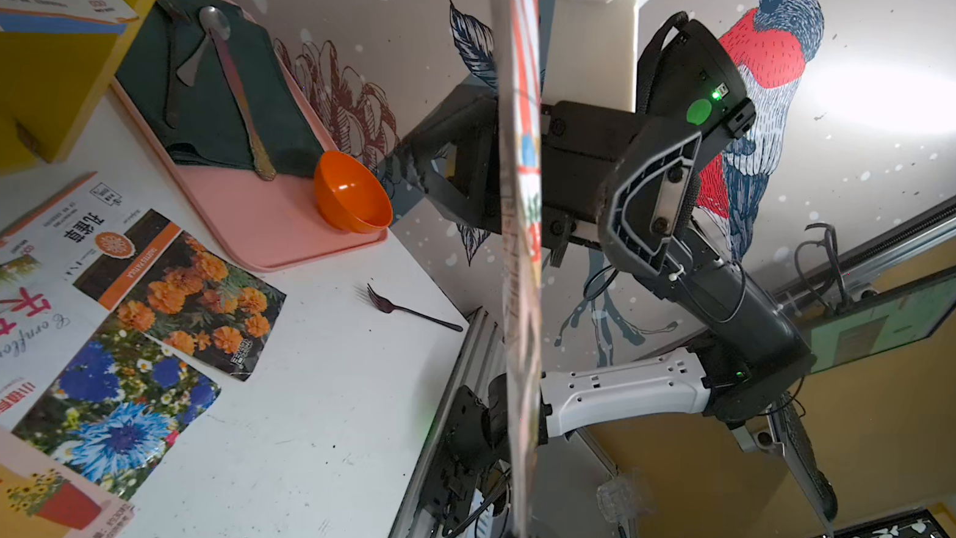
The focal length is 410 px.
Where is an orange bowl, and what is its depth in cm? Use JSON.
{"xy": [359, 189], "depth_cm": 57.9}
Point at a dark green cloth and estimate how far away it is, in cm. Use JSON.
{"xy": [208, 141], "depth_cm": 45.3}
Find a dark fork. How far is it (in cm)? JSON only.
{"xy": [379, 301], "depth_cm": 57.2}
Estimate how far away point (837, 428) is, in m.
0.897
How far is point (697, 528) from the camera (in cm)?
109.1
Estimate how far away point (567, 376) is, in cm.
51.0
